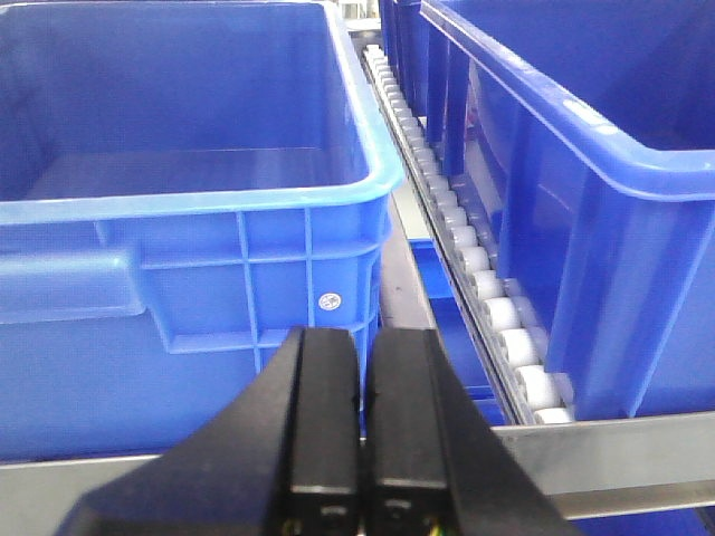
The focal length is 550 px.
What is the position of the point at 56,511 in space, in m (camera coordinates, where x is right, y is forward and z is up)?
(-0.164, 0.317, -0.154)

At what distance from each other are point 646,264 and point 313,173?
0.402 meters

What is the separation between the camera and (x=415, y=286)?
45.4 centimetres

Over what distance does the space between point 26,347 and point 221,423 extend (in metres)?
0.224

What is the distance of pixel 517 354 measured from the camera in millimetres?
383

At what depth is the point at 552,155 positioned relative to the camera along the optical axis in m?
0.318

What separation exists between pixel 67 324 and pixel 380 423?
0.215 meters

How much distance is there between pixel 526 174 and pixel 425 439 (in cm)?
31.0

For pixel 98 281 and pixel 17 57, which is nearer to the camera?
pixel 98 281

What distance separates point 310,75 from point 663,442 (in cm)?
46.0

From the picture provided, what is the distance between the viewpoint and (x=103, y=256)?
226mm

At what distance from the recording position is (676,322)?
27.1 centimetres

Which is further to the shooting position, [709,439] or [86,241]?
[709,439]

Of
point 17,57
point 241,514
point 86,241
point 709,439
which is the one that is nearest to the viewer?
point 241,514

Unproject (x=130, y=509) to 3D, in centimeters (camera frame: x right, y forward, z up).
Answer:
(-2.3, 5.9, -2.8)

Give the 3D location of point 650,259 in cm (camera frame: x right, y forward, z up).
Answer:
(13.9, 25.3, -0.7)

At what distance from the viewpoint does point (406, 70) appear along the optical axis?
2.431ft

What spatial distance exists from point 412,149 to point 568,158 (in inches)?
14.67

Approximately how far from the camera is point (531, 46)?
0.651 meters

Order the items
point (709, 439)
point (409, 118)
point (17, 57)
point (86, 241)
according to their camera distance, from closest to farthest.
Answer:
1. point (86, 241)
2. point (709, 439)
3. point (17, 57)
4. point (409, 118)

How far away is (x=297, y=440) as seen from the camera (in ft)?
0.273

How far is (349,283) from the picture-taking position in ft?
0.856

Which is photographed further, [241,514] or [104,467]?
[104,467]
